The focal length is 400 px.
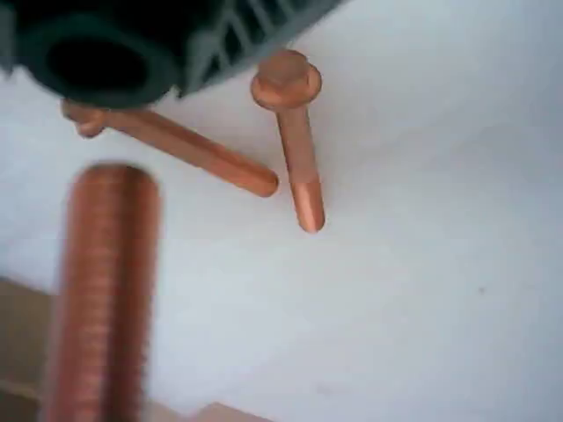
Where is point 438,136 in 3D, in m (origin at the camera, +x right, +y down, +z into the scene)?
(0.098, -0.041, 0.242)

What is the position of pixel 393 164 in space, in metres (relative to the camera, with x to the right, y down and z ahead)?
(0.074, -0.025, 0.251)

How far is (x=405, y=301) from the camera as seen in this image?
0.290 meters

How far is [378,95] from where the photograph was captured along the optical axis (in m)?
0.233

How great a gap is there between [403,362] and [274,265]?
0.120 metres

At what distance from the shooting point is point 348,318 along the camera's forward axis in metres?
0.298

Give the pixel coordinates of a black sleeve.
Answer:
(101, 60)

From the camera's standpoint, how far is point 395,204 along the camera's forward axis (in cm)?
26.1

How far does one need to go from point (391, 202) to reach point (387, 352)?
0.116m

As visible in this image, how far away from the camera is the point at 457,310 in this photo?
28.8 cm

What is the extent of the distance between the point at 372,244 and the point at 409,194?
43mm

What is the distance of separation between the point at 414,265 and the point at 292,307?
0.306 feet

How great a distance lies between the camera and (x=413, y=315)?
29.1cm

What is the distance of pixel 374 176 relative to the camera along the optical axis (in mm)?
256

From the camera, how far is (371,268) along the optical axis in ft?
0.931
